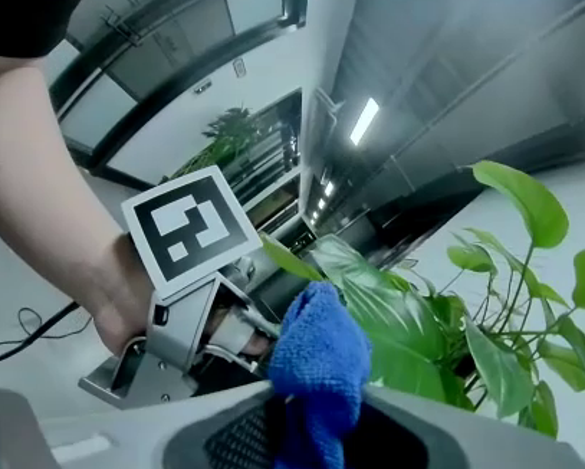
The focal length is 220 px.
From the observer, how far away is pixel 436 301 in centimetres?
29.1

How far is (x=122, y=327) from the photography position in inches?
4.62

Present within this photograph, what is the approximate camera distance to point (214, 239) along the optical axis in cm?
12.4

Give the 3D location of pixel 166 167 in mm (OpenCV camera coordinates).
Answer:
(-1650, -910, 2717)

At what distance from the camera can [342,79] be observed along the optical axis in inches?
123.44

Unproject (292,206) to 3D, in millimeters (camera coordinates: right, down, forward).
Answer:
(-5, -690, 5402)

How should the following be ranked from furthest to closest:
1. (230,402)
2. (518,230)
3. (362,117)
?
1. (362,117)
2. (518,230)
3. (230,402)

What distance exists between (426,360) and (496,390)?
0.07 m

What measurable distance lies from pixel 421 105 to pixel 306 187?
3430mm

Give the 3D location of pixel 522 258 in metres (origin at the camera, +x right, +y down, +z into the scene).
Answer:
(1.073, 0.058, 0.696)

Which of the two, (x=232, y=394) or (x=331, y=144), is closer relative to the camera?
(x=232, y=394)

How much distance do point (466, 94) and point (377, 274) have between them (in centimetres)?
207.6

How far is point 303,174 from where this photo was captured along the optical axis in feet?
17.87

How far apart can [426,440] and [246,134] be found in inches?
113.93

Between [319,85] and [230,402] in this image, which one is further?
[319,85]

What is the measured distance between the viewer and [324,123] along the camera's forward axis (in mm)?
4075

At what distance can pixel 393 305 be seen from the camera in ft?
0.64

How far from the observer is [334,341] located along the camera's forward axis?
71 mm

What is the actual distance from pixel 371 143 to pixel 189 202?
12.856 feet

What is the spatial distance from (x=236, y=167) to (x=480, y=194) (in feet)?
12.81

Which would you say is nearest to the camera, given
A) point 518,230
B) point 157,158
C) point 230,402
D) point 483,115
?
point 230,402

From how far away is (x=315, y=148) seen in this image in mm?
4885

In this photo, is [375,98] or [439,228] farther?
[375,98]
